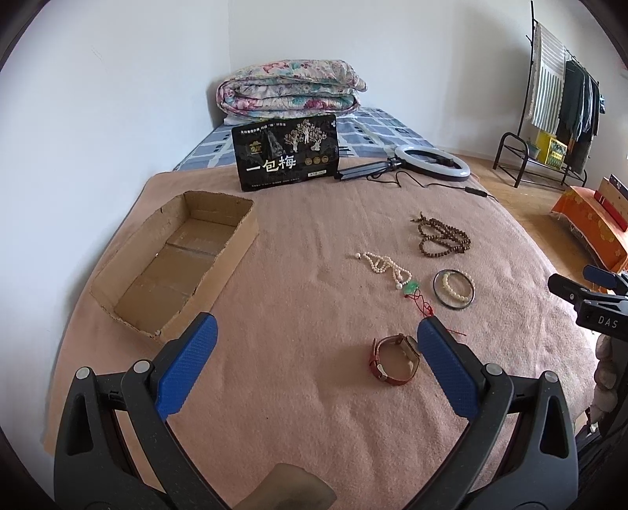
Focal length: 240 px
Need to know the nearer one: point (336, 62) or point (347, 172). Point (347, 172)
Need the farther of point (323, 102) and point (393, 77) from the camera. Point (393, 77)
From the camera, how far is point (300, 271)? Say it as you would aloud. Thirty-five centimetres
Point (373, 348) — depth? Say it as you would aloud. Twenty-five centimetres
Give me the range from the camera to point (442, 88). Say it as you would aloud. One hundred thirty-seven centimetres
